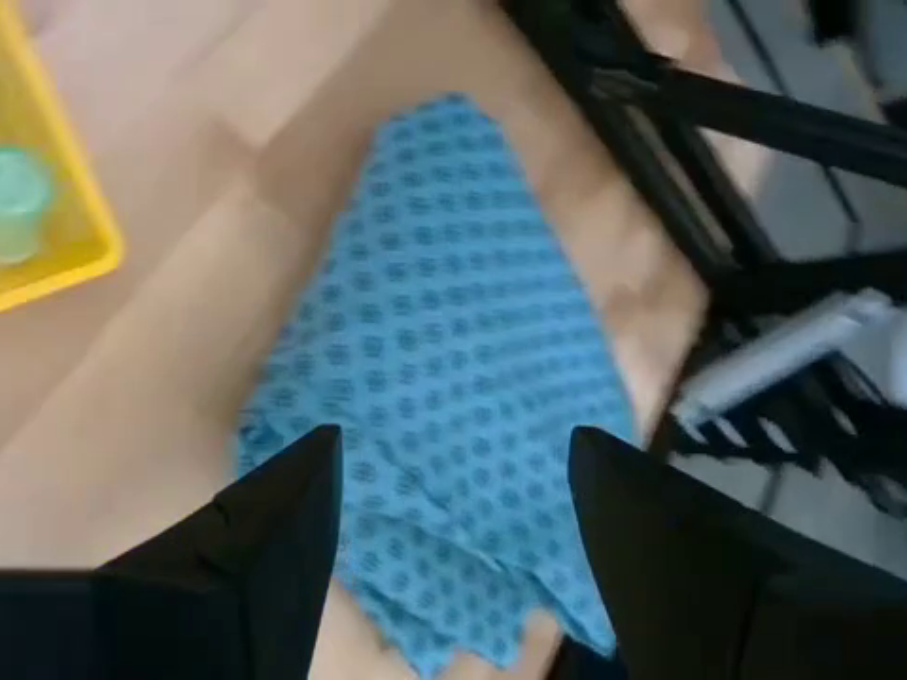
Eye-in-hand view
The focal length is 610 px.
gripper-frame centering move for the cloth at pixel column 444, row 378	1.4 cm right / 6.2 cm down
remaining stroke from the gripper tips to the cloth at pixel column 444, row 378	18.3 cm
